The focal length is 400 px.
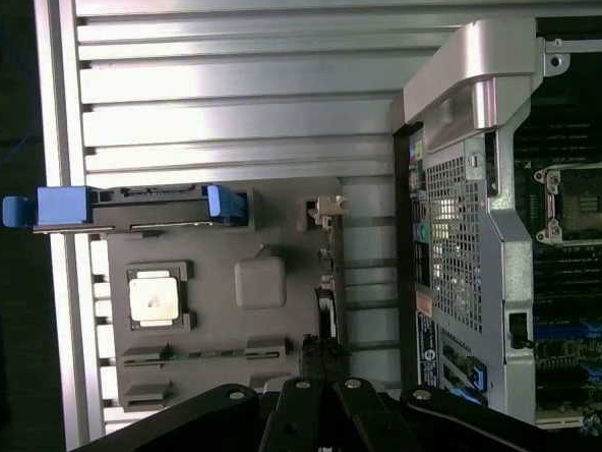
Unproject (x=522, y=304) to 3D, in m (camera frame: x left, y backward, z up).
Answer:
(-0.120, -0.215, -0.043)

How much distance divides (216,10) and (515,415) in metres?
0.396

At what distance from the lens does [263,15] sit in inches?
14.75

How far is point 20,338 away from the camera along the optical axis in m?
1.200

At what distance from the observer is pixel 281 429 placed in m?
0.083

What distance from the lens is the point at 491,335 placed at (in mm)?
231

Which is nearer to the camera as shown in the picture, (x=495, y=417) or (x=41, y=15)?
(x=495, y=417)

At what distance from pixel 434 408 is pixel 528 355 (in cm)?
15.5

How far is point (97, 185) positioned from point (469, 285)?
1.086ft

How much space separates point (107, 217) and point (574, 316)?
15.79 inches

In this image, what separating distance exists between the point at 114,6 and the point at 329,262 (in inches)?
12.16

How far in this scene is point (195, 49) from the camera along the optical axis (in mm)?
374

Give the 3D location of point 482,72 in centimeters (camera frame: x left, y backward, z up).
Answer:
(-9.8, -21.4, 8.2)

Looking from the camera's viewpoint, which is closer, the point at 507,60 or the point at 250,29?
the point at 507,60

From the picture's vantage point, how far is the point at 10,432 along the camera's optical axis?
1.204 metres

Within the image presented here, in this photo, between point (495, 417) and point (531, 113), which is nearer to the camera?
point (495, 417)

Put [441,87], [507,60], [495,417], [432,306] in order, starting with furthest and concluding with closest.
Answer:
[432,306] > [441,87] > [507,60] > [495,417]

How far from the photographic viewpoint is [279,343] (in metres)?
0.360

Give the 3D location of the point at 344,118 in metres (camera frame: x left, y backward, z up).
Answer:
(-0.041, -0.379, 0.101)

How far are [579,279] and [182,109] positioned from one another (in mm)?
402

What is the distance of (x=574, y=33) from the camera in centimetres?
21.4

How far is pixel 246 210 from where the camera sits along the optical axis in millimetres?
335

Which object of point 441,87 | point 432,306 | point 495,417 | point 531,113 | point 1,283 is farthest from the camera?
point 1,283
